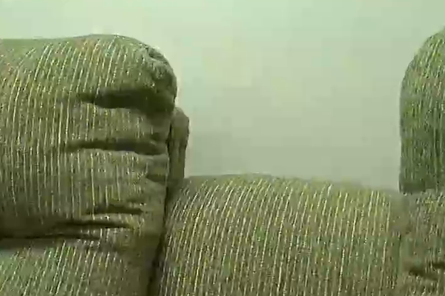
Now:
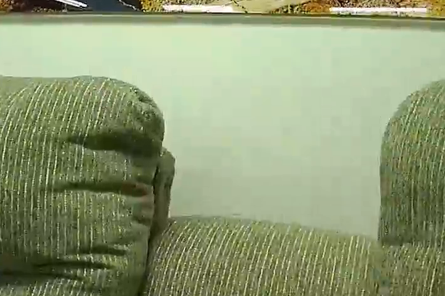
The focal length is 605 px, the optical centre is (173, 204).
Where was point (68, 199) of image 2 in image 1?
[82, 160]
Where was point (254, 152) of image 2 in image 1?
[269, 109]
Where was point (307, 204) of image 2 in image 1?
[325, 160]
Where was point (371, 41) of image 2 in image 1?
out of view
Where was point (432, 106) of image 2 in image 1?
out of view
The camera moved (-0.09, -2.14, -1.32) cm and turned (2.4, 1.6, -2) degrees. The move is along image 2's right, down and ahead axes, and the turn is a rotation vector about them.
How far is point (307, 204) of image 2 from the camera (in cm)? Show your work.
In image 1: (325, 160)
Lens distortion: small
Corrected for the turn = (325, 160) rotated by (-2.4, -1.6, 2) degrees = (308, 191)
Parallax in y = 191 - 204 = -13 px
Pixels from centre = 191 - 204 = -13 px
Depth = (focal length · move down - pixels from centre · move ahead) / parallax = (605 · (-2.14) - (-13) · (-1.32)) / (-13) = (-1294.7 - 17.16) / (-13) = -1311.86 / (-13) = 100.9 cm
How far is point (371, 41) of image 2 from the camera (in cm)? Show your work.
In image 1: out of view, so can't triangulate
Depth ≈ 93.9 cm
